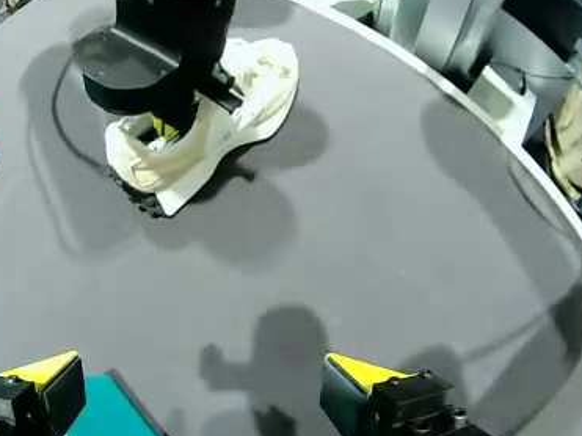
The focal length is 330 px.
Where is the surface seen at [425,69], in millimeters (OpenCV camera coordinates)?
(246, -255, 506)

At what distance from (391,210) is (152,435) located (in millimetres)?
357

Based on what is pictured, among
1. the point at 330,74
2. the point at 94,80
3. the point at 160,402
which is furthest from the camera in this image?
the point at 330,74

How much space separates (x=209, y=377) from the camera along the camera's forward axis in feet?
0.968

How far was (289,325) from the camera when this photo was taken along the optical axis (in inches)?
12.73

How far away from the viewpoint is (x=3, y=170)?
0.370 m

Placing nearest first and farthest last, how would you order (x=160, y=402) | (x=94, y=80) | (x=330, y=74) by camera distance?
(x=94, y=80) < (x=160, y=402) < (x=330, y=74)

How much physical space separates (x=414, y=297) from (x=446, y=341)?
65 mm

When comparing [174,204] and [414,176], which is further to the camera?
[414,176]

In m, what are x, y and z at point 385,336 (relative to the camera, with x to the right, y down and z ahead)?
(0.104, 0.121, 0.326)

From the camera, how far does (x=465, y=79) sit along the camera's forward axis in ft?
2.667

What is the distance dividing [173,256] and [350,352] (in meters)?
0.214

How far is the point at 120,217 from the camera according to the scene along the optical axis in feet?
1.163

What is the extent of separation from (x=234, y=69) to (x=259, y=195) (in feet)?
0.472

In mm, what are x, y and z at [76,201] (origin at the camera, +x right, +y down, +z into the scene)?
(-269, -25, 358)

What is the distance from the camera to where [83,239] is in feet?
1.115

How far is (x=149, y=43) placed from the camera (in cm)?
19.4

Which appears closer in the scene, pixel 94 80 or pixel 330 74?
pixel 94 80

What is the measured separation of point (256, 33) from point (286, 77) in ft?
0.614

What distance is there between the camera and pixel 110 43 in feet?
0.619

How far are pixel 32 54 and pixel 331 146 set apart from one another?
649 mm

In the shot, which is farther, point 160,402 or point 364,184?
point 364,184

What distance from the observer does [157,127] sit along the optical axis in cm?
33.0
